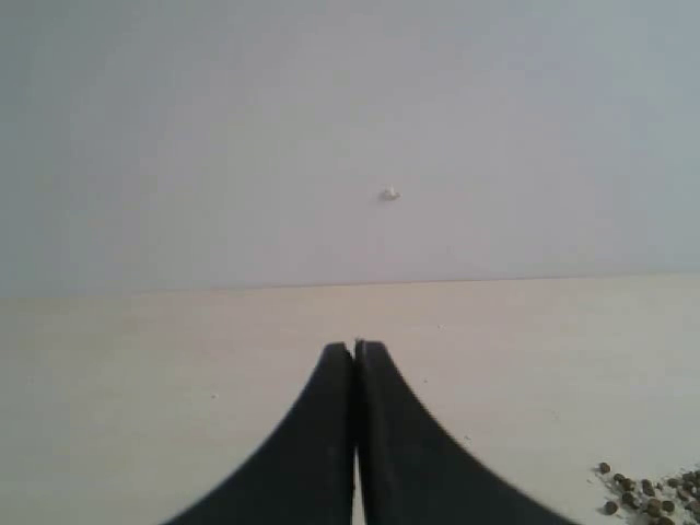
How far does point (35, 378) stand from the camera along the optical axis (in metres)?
0.51

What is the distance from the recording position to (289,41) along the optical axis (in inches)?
22.91

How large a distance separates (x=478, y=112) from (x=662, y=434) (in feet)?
1.25

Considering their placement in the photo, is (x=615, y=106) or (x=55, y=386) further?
(x=615, y=106)

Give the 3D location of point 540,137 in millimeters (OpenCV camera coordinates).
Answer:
(238, -124, 668)

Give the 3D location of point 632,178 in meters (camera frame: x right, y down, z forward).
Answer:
(0.371, -0.077, 0.708)

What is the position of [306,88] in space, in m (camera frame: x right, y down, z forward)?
(-0.046, -0.168, 0.604)

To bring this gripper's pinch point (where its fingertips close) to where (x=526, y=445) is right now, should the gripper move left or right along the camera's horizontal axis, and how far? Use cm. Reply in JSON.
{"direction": "right", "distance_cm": 14.2}

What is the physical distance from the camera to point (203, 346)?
22.24 inches

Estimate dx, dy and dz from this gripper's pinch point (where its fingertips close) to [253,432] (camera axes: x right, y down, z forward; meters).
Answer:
(-0.079, 0.127, 0.323)

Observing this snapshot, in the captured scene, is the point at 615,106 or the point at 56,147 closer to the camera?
the point at 56,147

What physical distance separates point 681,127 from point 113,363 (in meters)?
0.72

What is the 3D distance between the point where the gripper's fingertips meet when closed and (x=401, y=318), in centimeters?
51.6

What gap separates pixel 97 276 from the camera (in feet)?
2.16

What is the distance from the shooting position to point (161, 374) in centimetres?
51.5

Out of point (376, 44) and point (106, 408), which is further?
point (376, 44)

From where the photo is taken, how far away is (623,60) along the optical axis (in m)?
0.64

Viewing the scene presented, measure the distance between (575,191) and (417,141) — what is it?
0.23 m

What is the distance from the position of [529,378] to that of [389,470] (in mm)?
496

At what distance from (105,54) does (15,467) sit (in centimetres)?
39.5

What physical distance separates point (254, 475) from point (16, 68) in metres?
0.62

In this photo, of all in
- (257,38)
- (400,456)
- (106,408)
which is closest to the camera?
(400,456)

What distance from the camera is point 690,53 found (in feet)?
2.14

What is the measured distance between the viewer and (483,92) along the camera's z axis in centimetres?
63.5

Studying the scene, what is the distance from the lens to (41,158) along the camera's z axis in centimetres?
59.5

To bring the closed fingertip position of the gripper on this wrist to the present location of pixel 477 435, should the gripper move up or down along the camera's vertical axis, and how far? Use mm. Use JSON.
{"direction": "down", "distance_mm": 130}

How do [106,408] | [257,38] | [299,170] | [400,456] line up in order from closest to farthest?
[400,456]
[106,408]
[257,38]
[299,170]
